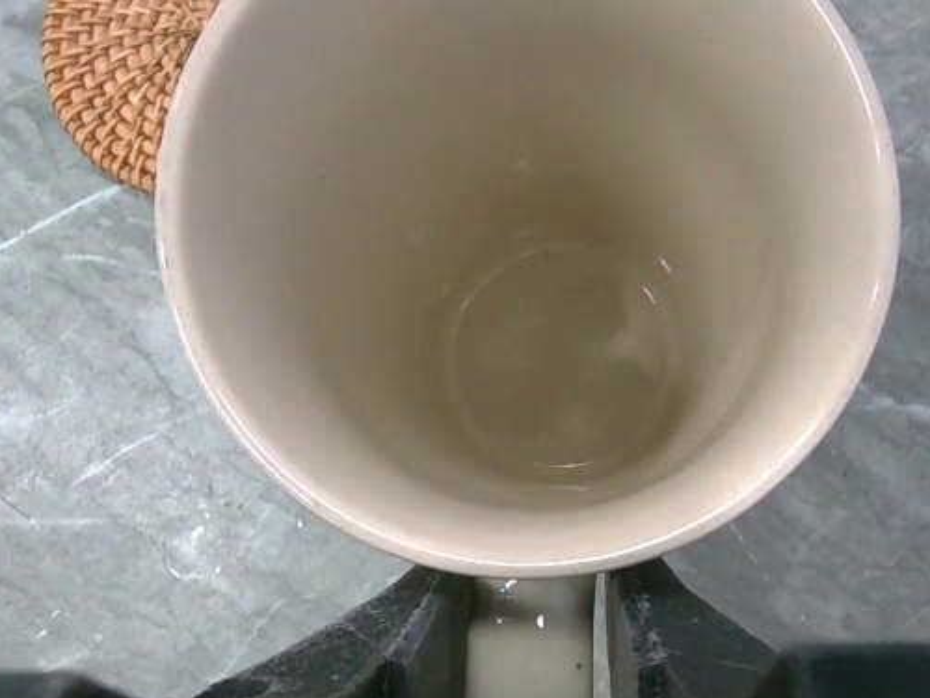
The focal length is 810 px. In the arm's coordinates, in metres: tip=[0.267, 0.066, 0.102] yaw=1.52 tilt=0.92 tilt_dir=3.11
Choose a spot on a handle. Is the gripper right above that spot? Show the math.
Handle: at (527, 652)
Spot straight below the gripper: (547, 544)
Gap right in the picture ~ -0.001 m
Gap up in the picture ~ -0.014 m
Picture right, in the arm's axes = (cos(yaw), sin(yaw)) = (cos(1.52), sin(1.52)) = (0.051, 0.999)
Picture up, in the arm's axes = (-sin(yaw), cos(yaw)) = (-0.999, 0.051)
Move = gap right * picture right + gap up * picture up = -0.001 * (0.051, 0.999) + (-0.014) * (-0.999, 0.051) = (0.014, -0.002) m
New position = tip + move = (0.267, 0.066) + (0.014, -0.002) = (0.281, 0.064) m
Distance to move = sqrt(0.014**2 + (-0.002)**2) = 0.014 m
Lined up (within 0.02 m)? 0.014 < 0.02, so yes
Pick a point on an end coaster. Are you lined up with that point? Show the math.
End coaster: at (118, 41)
Spot straight below the gripper: (547, 544)
Gap right in the picture ~ -0.139 m
Gap up in the picture ~ 0.147 m
Picture right, in the arm's axes = (cos(yaw), sin(yaw)) = (cos(1.52), sin(1.52)) = (0.051, 0.999)
Picture up, in the arm's axes = (-sin(yaw), cos(yaw)) = (-0.999, 0.051)
Move = gap right * picture right + gap up * picture up = -0.139 * (0.051, 0.999) + 0.147 * (-0.999, 0.051) = (-0.154, -0.131) m
New position = tip + move = (0.267, 0.066) + (-0.154, -0.131) = (0.113, -0.065) m
Distance to move = sqrt((-0.154)**2 + (-0.131)**2) = 0.202 m
Lined up (within 0.02 m)? 0.202 >= 0.02, so no
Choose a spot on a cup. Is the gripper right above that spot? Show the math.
Cup: at (527, 209)
Spot straight below the gripper: (547, 544)
Gap right in the picture ~ -0.008 m
Gap up in the picture ~ 0.078 m
Picture right, in the arm's axes = (cos(yaw), sin(yaw)) = (cos(1.52), sin(1.52)) = (0.051, 0.999)
Picture up, in the arm's axes = (-sin(yaw), cos(yaw)) = (-0.999, 0.051)
Move = gap right * picture right + gap up * picture up = -0.008 * (0.051, 0.999) + 0.078 * (-0.999, 0.051) = (-0.078, -0.004) m
New position = tip + move = (0.267, 0.066) + (-0.078, -0.004) = (0.189, 0.062) m
Distance to move = sqrt((-0.078)**2 + (-0.004)**2) = 0.078 m
Lined up (within 0.02 m)? 0.078 >= 0.02, so no
